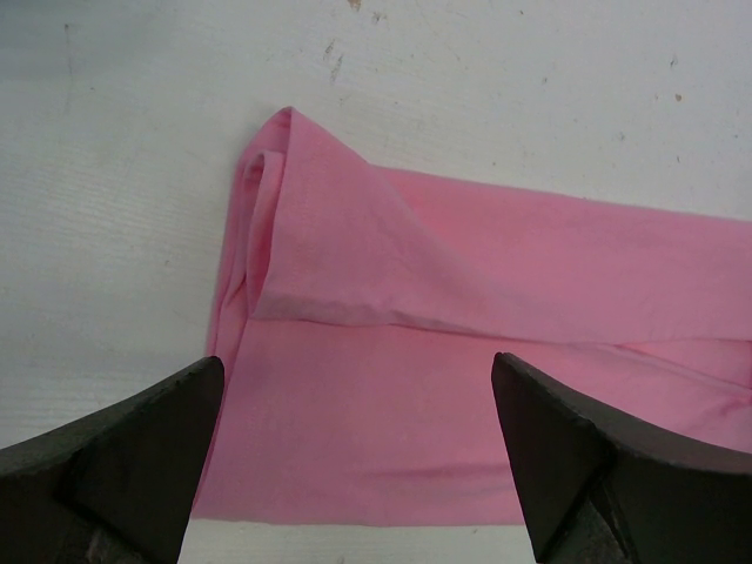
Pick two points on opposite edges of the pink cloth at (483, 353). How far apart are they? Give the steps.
Actual size ≈ 20.8 cm
Edge pixels: (469, 522), (497, 186)
Size in pixels = √((497 - 469)² + (522 - 186)²) = 337 px
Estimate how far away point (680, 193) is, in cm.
35.0
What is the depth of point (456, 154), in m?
0.278
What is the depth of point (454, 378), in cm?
27.4
